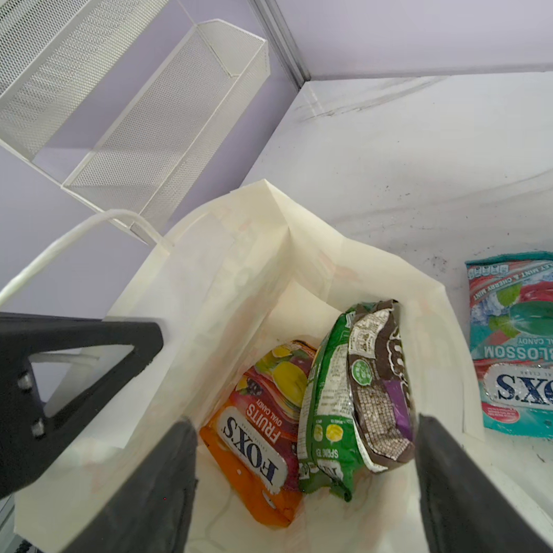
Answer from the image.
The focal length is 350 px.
The horizontal offset in the image from the tool tip to the teal packets seen at (549, 360) is 21.7 cm to the right.
Along the camera's viewing axis, the teal packets seen at (549, 360) is 30.4 cm out.
